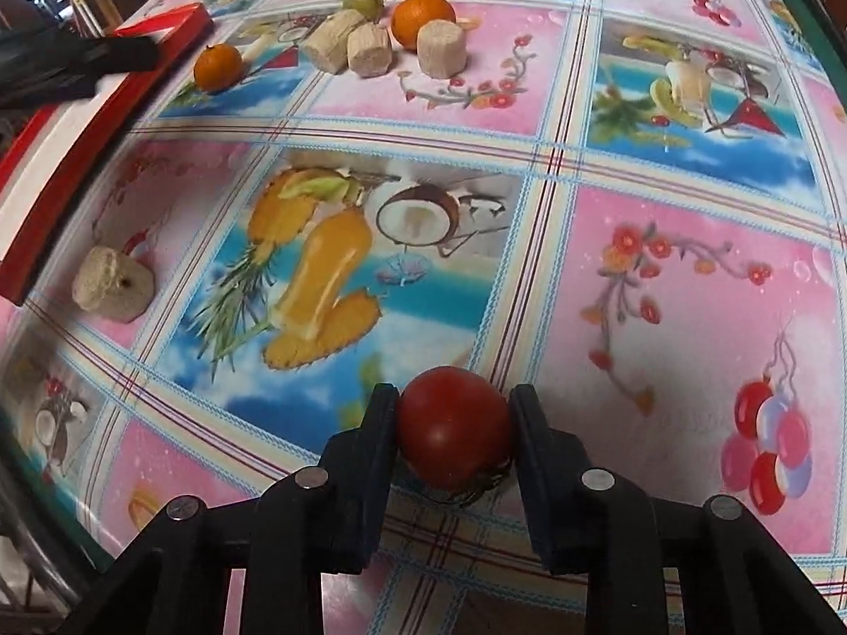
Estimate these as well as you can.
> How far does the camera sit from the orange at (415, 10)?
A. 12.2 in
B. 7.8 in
B. 7.8 in
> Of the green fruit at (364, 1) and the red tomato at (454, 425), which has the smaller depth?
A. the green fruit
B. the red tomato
B. the red tomato
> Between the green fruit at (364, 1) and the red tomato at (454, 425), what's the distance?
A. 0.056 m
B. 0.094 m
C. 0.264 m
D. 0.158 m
C. 0.264 m
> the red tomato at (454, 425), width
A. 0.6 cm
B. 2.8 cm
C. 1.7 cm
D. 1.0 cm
B. 2.8 cm
